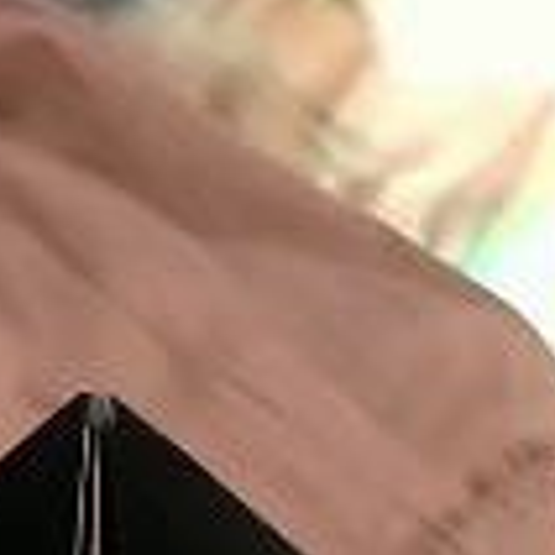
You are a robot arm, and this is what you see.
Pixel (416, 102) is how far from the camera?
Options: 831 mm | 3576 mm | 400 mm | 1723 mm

400 mm

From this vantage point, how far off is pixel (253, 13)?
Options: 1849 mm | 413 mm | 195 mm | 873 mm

413 mm

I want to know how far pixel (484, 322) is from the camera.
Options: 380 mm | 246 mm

380 mm

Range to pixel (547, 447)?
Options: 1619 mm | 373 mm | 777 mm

373 mm

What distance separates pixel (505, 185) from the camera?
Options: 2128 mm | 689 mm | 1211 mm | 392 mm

392 mm

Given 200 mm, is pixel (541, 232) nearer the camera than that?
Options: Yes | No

No

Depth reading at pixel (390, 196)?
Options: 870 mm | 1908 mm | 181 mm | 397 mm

397 mm

